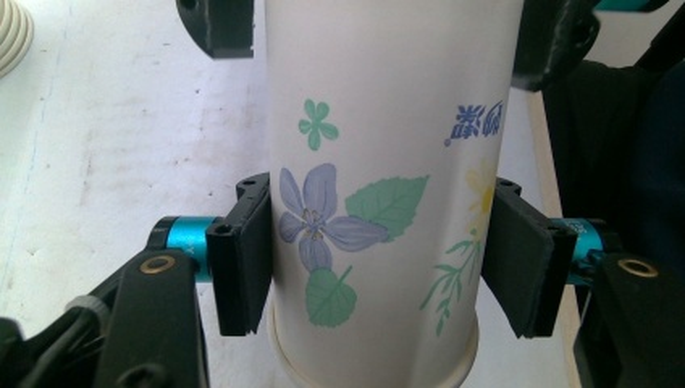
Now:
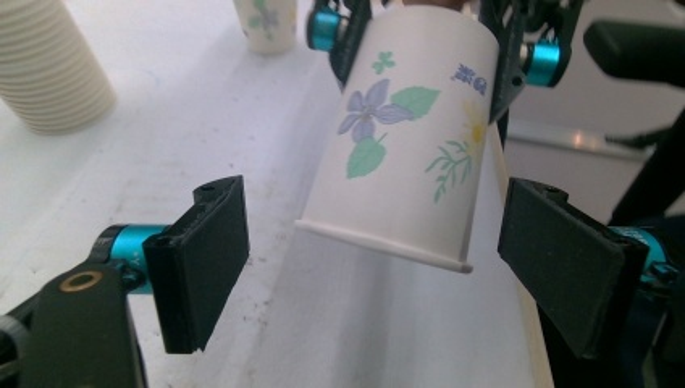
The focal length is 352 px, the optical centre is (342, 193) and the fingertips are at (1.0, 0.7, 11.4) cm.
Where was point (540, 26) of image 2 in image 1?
out of view
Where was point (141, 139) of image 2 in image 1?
[83, 75]
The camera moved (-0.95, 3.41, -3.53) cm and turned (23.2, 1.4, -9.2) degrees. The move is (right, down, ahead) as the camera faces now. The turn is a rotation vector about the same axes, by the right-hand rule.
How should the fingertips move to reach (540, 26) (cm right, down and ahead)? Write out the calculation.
Match in image 1: out of view, so can't triangulate
Depth by eye ~ 13.4 cm
Right of the camera = (x - centre x) * depth / focal length = (540 - 342) * 13.4 / 352 = 7.5 cm
Down from the camera = (y - centre y) * depth / focal length = (26 - 193) * 13.4 / 352 = -6.4 cm
From the fingertips = (right, down, depth) - fingertips = (7.5, -6.4, 13.4) - (1.0, 0.7, 11.4) = (6.5, -7.1, 2.0) cm
If I closed now, would that point be between the fingertips? no
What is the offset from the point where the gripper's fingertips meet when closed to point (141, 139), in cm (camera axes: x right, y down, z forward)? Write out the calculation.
Match in image 1: (83, 75)
Lens distortion: small
With the camera's turn undone = (83, 75) rotated by (-23.2, -1.4, 9.2) degrees = (98, 182)
Shift in x = 98 - 141 = -43 px
Pixels from centre = 98 - 342 = -244 px
Depth = (focal length * move right - pixels from centre * move ahead) / shift = (352 * (-0.95) - (-244) * (-3.53)) / (-43) = (-334.4 - 861.32) / (-43) = -1195.72 / (-43) = 27.8 cm
Right of the camera ~ -16.0 cm
Down from the camera ~ -4.3 cm
From the fingertips = (right, down, depth) - fingertips = (-16.0, -4.3, 27.8) - (1.0, 0.7, 11.4) = (-17.0, -5.0, 16.4) cm
If I closed now, would that point be between the fingertips? no
